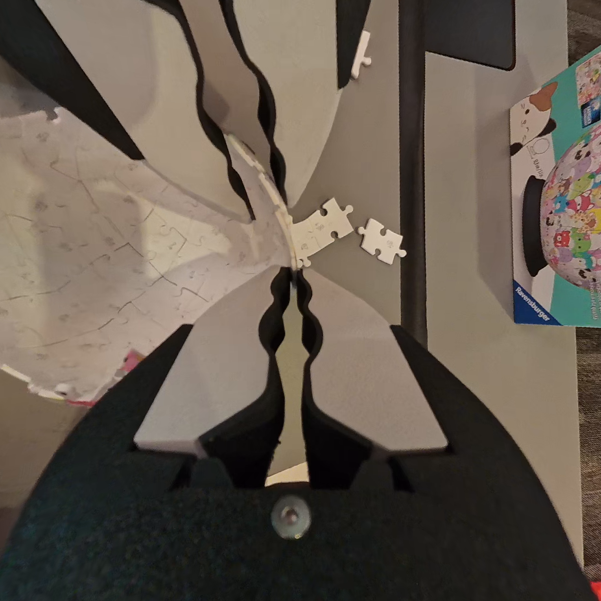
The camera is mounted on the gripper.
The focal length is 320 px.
Depth of pixel x=265, y=440 from the viewer? Answer in a sentence.
=> The photo places pixel x=265, y=440 at a depth of 7.3 cm.
Work out how far pixel x=152, y=228 is from the camera's viewpoint. Answer in a sentence.
=> Judging by eye, pixel x=152, y=228 is 18.8 cm from the camera.
I need to know which is nearer the camera, pixel x=75, y=397 or pixel x=190, y=214. Answer in a sentence.
=> Between pixel x=75, y=397 and pixel x=190, y=214, the lens is nearest to pixel x=75, y=397.
Quick one: pixel x=349, y=26 nearer the lens than pixel x=47, y=197?
=> yep
what is distance between pixel x=47, y=197 and pixel x=265, y=440
Answer in a sentence.
=> A string stretched from pixel x=47, y=197 to pixel x=265, y=440 would measure 15.1 cm.
What's the camera's distance to pixel x=128, y=180? Answer in a sentence.
=> Pixel x=128, y=180 sits 16.6 cm from the camera.
